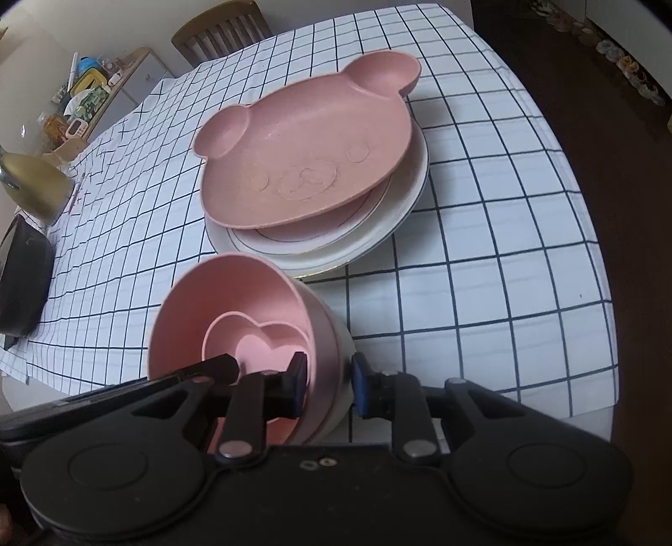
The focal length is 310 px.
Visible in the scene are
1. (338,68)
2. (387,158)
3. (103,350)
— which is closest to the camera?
(387,158)

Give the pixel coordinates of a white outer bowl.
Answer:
[343,337]

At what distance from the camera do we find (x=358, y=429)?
19.7cm

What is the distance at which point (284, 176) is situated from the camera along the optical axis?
268 millimetres

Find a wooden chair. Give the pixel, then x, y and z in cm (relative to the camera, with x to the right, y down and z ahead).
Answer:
(219,30), at (-43.4, -100.9, 87.0)

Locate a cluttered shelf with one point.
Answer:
(89, 89)

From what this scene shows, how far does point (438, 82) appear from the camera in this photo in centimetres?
28.2

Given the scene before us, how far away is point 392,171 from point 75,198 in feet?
2.451

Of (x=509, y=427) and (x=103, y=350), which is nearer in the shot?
(x=509, y=427)

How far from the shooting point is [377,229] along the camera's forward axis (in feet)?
0.708

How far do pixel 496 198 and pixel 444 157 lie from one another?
0.197ft

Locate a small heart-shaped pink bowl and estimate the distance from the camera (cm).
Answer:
(257,332), 17.6 cm

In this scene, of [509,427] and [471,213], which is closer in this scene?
[509,427]

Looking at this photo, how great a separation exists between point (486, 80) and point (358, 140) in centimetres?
18.6

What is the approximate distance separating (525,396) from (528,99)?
0.948 ft

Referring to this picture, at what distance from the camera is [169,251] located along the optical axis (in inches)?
12.83

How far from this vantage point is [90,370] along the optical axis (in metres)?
0.319

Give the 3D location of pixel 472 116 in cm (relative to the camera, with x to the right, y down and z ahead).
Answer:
(14.0, -16.7, 25.2)

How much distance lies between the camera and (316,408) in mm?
118

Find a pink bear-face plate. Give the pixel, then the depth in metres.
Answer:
(311, 139), 0.267 metres

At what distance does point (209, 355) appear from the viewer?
0.175 m

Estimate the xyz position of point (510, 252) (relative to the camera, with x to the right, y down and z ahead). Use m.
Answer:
(0.133, -0.025, 0.201)
